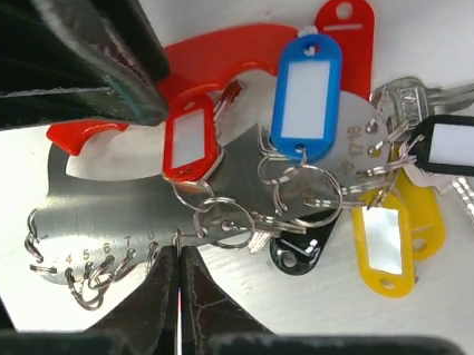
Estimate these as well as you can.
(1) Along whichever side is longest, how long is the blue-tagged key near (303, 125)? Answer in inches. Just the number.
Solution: 2
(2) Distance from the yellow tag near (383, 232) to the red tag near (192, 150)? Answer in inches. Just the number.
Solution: 3
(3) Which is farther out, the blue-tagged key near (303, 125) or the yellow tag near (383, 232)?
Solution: yellow tag
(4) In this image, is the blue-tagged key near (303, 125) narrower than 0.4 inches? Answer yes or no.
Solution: no
